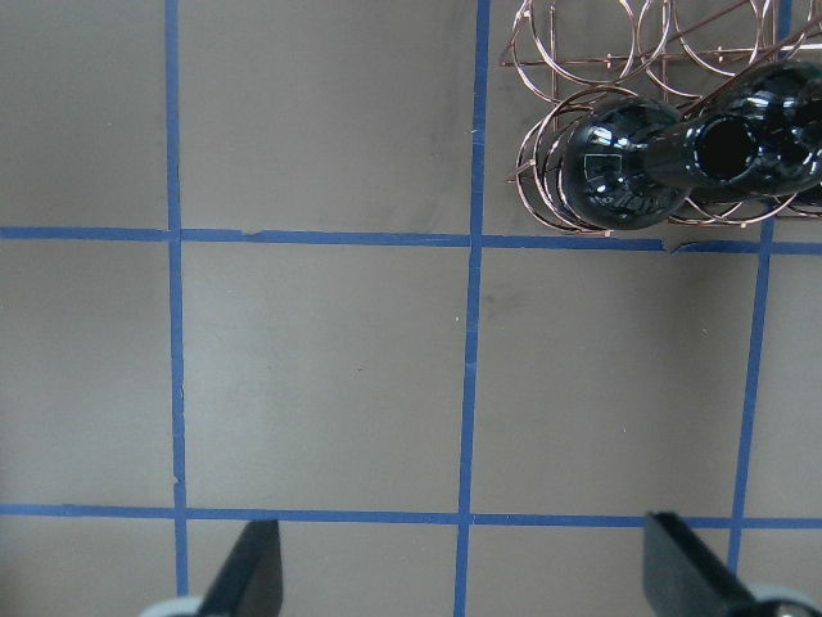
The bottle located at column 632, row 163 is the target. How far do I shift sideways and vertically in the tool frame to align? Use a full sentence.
The in-plane displacement from the gripper axis to the bottle located at column 632, row 163 amounts to 96 millimetres to the right and 118 millimetres up.
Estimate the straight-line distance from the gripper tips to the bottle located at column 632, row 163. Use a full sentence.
Right now, the bottle located at column 632, row 163 is 211 millimetres from the gripper tips.
